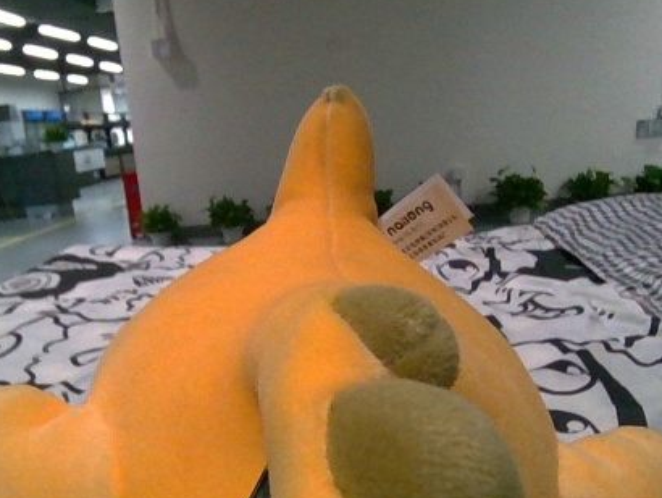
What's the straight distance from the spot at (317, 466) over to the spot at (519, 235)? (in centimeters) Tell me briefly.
Best guess: 141.3 centimetres.

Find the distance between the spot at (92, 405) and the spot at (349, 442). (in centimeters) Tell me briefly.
I get 9.3 centimetres.

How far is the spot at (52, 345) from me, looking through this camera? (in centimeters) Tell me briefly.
Approximately 86.4 centimetres.

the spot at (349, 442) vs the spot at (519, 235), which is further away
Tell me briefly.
Probably the spot at (519, 235).

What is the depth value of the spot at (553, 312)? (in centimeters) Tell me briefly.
About 86.5 centimetres.

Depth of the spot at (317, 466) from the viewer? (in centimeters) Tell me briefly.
Its depth is about 6.5 centimetres.

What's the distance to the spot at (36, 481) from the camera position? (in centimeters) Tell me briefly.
Around 12.4 centimetres.

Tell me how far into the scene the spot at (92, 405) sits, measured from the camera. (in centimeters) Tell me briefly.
I'd say 13.7 centimetres.

